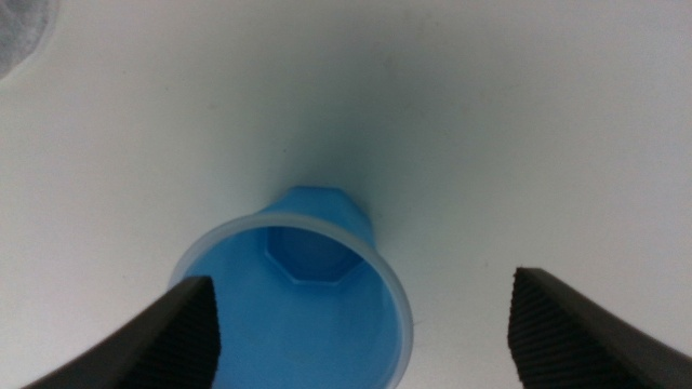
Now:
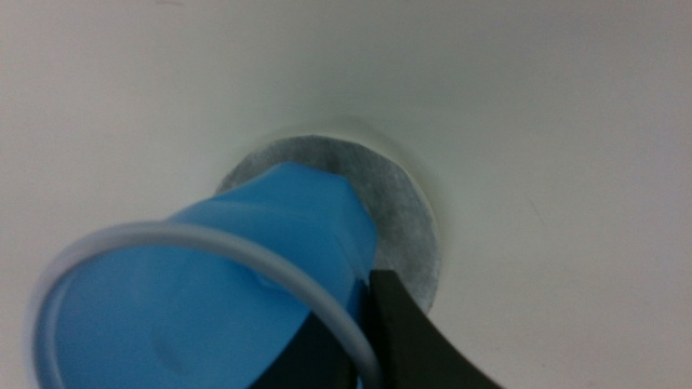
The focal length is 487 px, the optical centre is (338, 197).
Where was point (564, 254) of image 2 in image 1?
out of view
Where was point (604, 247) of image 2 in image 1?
out of view
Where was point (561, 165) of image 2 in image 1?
out of view
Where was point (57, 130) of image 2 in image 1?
out of view
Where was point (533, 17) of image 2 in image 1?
out of view
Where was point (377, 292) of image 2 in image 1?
on the gripper
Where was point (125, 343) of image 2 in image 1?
out of view
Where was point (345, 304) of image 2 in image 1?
on the gripper
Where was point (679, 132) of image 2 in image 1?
out of view
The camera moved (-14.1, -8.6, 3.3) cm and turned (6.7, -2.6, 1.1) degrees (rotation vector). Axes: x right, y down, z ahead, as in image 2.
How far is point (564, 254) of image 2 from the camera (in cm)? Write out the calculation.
In image 1: out of view, so can't triangulate
Estimated depth: about 17.2 cm
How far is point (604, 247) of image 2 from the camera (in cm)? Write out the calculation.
In image 1: out of view, so can't triangulate
Estimated depth: about 17.1 cm
